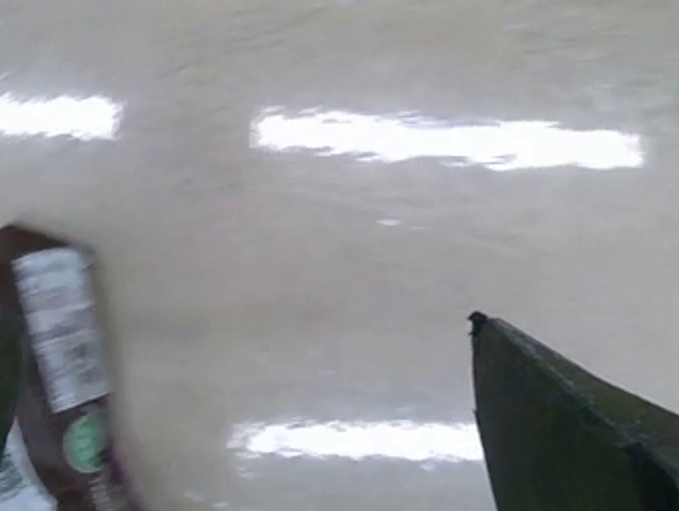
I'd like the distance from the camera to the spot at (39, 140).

Maybe 0.236m.

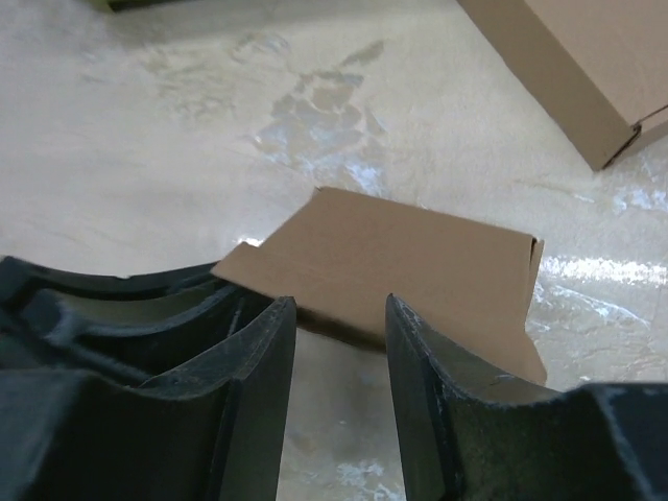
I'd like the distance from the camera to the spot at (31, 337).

Maybe 0.117m.

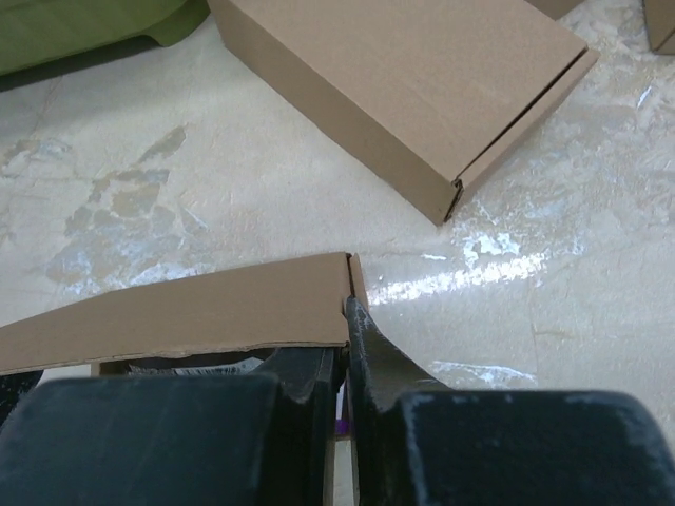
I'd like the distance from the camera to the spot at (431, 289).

Maybe 0.216m.

